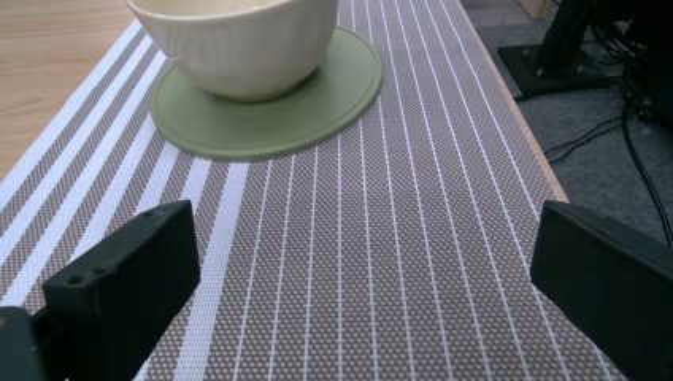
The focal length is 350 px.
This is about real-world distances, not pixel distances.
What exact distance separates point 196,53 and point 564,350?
202 millimetres

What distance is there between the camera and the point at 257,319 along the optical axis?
5.43 inches

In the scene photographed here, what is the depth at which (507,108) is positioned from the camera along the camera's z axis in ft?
0.666

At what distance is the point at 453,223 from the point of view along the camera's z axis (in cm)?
15.7

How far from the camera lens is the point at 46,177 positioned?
0.665ft

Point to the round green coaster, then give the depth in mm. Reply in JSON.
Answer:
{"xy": [262, 119], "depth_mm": 210}

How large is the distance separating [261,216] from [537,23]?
180.7 centimetres

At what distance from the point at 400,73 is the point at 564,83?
4.179ft

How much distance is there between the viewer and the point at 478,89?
0.712ft

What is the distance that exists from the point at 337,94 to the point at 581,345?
175mm

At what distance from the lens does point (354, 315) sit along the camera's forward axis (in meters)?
0.136

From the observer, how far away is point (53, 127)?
234 mm

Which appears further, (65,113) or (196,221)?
(65,113)

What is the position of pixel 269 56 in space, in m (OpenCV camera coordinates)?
(-0.034, -0.069, 0.177)

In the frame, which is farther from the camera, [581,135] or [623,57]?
[623,57]

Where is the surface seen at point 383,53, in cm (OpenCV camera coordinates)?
(3.5, -10.1, 25.4)

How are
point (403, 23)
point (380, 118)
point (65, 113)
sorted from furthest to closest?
point (403, 23) → point (65, 113) → point (380, 118)

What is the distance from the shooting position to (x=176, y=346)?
0.439 ft
